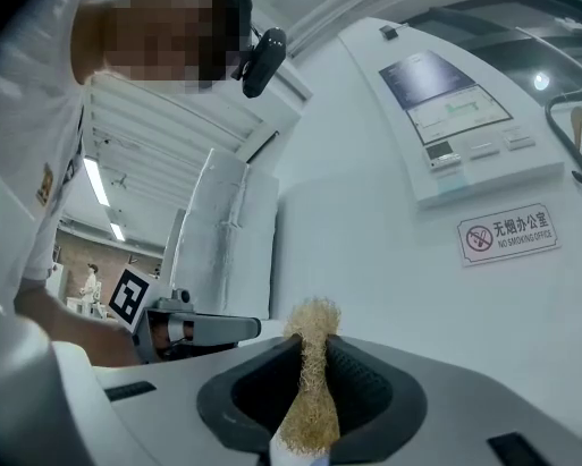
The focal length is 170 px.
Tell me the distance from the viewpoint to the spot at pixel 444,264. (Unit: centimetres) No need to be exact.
31 cm
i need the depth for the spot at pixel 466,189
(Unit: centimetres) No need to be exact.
29 cm
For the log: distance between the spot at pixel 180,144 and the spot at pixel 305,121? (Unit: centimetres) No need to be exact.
150 cm
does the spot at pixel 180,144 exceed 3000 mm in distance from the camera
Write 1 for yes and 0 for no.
0
